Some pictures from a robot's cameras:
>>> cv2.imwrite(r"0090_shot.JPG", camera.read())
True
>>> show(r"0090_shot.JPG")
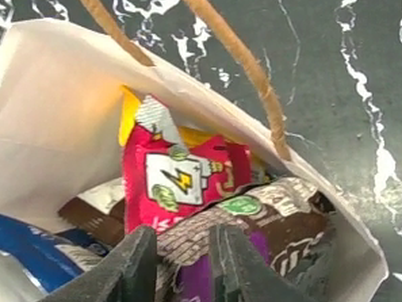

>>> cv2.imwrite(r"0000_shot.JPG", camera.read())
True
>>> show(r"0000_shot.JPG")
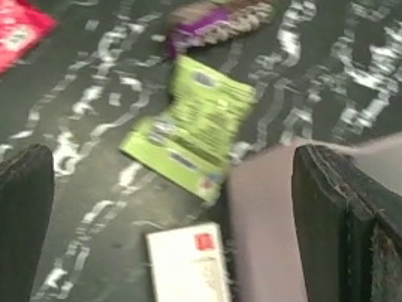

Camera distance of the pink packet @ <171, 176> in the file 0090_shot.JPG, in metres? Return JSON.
{"value_m": 0.211}
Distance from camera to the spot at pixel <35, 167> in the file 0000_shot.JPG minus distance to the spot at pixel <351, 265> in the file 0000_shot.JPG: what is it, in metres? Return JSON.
{"value_m": 0.030}
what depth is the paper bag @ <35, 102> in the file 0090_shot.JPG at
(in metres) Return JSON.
{"value_m": 0.206}
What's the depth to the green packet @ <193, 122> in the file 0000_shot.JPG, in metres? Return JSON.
{"value_m": 0.489}
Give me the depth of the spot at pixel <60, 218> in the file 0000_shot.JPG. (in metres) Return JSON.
{"value_m": 0.484}
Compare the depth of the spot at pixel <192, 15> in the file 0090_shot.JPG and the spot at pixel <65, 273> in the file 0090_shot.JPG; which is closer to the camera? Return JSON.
{"value": "spot at pixel <65, 273> in the file 0090_shot.JPG"}
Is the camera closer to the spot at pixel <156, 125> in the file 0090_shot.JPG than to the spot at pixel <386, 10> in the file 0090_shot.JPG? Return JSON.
{"value": true}
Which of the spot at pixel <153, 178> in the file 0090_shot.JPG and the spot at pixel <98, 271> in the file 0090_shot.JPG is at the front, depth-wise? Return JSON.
{"value": "spot at pixel <98, 271> in the file 0090_shot.JPG"}
